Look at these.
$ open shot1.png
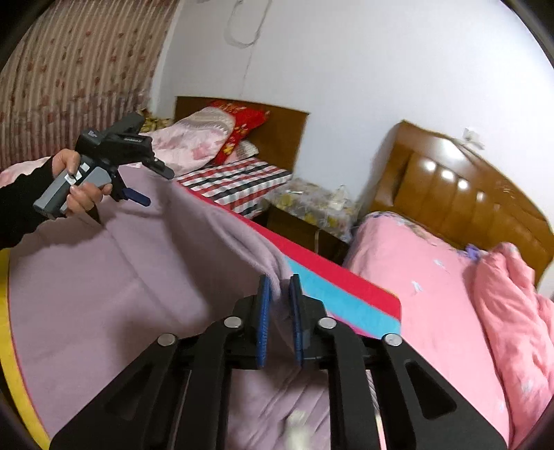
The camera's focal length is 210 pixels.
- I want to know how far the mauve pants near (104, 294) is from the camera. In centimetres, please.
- 19.3 cm
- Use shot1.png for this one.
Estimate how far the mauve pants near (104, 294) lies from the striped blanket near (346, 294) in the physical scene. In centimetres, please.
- 36.8 cm
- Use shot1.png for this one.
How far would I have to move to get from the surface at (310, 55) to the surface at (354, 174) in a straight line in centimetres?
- 95.0 cm
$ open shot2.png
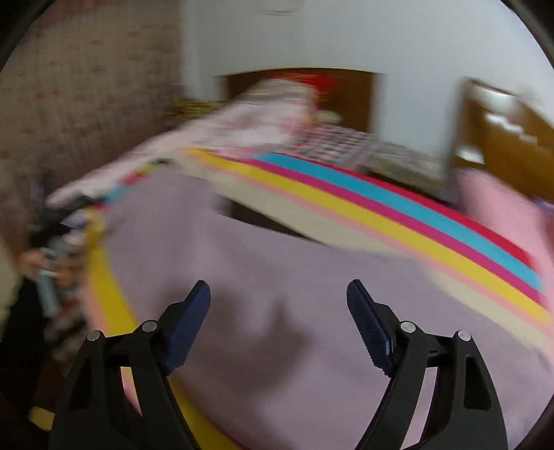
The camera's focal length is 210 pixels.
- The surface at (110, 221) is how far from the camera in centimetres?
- 34.7 cm
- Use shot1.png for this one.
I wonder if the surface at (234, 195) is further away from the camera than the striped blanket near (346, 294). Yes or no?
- yes
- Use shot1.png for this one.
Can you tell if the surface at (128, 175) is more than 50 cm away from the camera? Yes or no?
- no
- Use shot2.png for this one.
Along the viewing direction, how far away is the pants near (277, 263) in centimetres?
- 24.9 cm
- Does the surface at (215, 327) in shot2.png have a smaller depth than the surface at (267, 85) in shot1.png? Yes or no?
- yes
